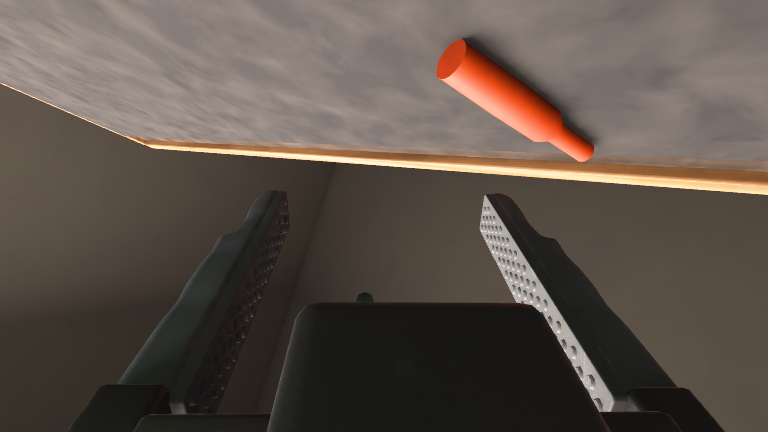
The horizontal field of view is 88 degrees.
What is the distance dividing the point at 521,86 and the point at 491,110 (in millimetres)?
20

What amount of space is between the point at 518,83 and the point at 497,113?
0.019 meters

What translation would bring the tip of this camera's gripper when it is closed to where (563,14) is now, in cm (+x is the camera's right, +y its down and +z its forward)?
(7.7, -8.5, 0.6)

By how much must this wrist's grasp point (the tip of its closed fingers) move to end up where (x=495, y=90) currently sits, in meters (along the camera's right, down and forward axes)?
(0.060, -0.066, 0.048)

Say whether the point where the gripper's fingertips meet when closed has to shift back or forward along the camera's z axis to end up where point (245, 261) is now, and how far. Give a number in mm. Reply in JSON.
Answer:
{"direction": "back", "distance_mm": 53}

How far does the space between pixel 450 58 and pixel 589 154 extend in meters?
0.127

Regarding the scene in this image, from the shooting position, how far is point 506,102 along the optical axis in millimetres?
223

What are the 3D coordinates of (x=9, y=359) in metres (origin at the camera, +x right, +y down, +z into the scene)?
(-1.419, 0.544, 1.518)

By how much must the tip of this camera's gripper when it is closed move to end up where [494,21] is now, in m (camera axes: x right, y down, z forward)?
(0.052, -0.090, 0.022)

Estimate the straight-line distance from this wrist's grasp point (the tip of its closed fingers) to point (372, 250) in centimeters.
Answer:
221.6

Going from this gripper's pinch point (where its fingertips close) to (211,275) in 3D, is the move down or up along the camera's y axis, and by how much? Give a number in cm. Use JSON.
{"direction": "down", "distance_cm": 1.8}

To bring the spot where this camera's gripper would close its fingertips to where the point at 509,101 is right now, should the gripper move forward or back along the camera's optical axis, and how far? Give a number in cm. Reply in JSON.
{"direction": "forward", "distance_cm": 5.5}

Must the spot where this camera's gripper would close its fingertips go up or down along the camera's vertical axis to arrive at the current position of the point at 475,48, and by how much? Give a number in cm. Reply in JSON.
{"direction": "up", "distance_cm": 8.7}

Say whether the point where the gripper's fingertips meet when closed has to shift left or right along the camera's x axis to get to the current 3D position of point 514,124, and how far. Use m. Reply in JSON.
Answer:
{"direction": "right", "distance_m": 0.077}

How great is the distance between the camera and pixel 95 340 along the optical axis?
173.9 centimetres

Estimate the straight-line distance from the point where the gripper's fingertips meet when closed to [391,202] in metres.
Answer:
2.236

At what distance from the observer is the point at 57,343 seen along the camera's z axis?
163.1cm

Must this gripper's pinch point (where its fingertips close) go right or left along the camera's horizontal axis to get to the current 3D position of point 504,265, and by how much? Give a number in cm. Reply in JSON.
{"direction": "right", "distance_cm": 4.1}

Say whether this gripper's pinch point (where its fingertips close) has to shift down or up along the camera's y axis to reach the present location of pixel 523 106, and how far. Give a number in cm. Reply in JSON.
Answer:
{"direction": "up", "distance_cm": 6.0}

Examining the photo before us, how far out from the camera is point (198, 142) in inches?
27.20
